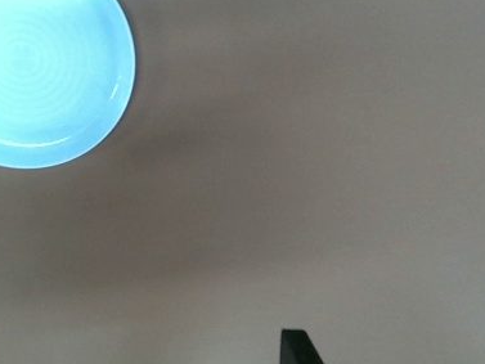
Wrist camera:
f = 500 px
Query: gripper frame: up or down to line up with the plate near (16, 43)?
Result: Up.
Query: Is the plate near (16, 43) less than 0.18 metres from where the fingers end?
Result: No.
